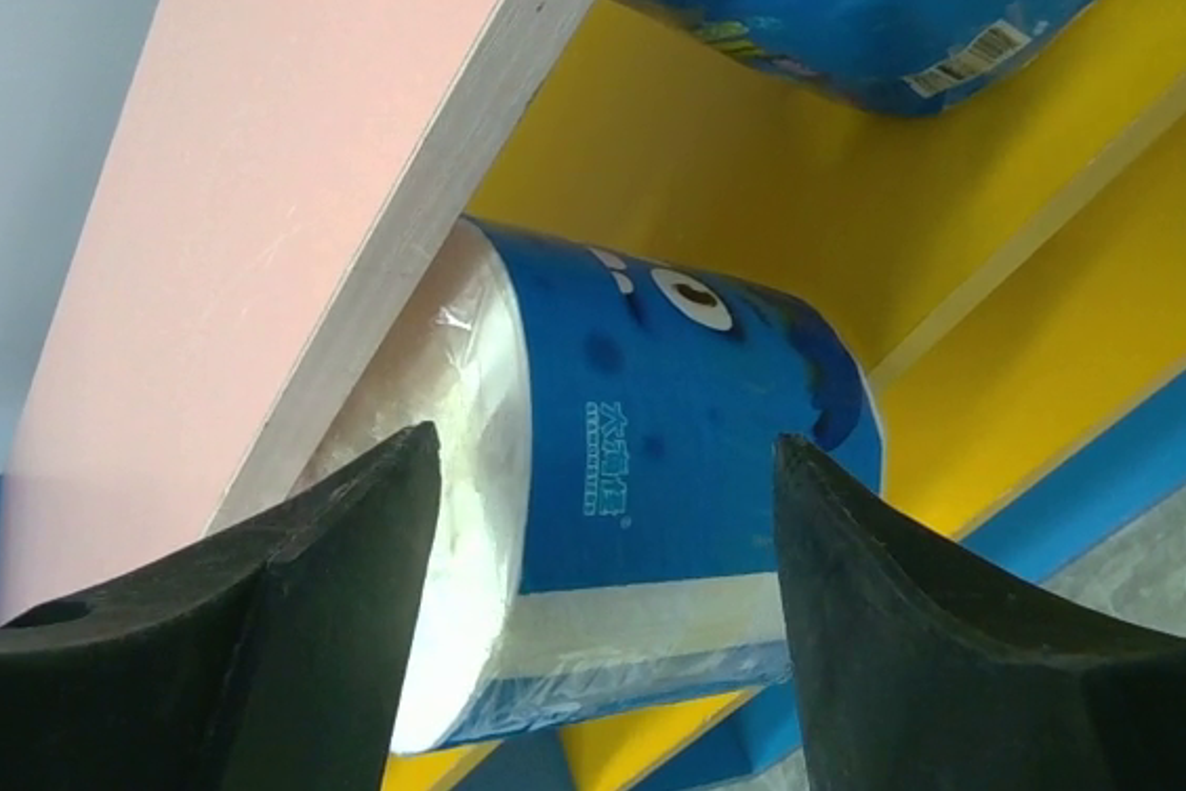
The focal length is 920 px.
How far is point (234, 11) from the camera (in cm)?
21.7
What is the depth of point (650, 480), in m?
0.164
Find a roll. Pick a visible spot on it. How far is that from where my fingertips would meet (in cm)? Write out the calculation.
Where the fingertips would meet: at (599, 451), depth ≈ 14.9 cm
Roll: at (608, 373), depth ≈ 16.4 cm
Forward = object depth − fingertip depth = 16.4 − 14.9 = 1.5 cm
Right of the fingertips ≈ 0.1 cm
Down from the fingertips ≈ -1.2 cm
Distance = √(forward² + right² + down²) = √(1.5² + 0.1² + (-1.2)²) = 1.9 cm
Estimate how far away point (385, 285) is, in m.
0.144
